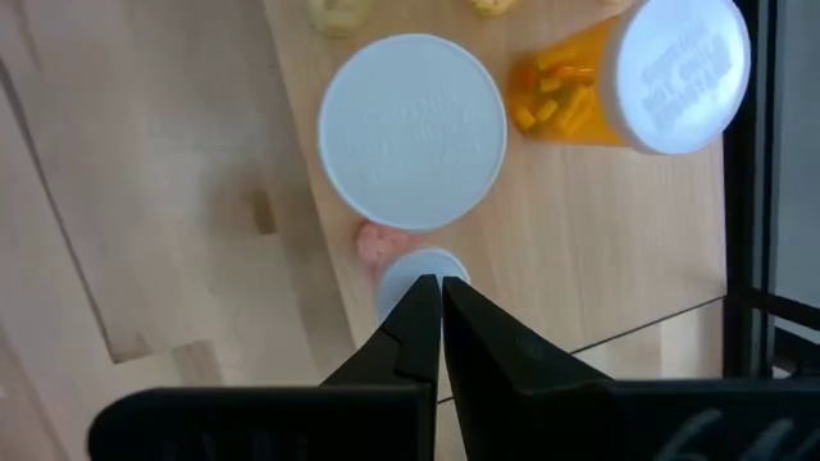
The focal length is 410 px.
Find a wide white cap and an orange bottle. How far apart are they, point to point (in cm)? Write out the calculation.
Wide white cap: at (410, 131), depth ≈ 9.2 cm
Orange bottle: at (629, 83), depth ≈ 10.5 cm
Gap across the image ≈ 5.9 cm
Depth gap = 10.5 − 9.2 = 1.3 cm
Straight-line distance = √(gap across the image² + depth gap²) = √(5.9² + 1.3²) = 6.0 cm
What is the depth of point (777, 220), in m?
0.26
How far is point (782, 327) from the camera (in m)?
0.30
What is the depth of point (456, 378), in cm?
8.7
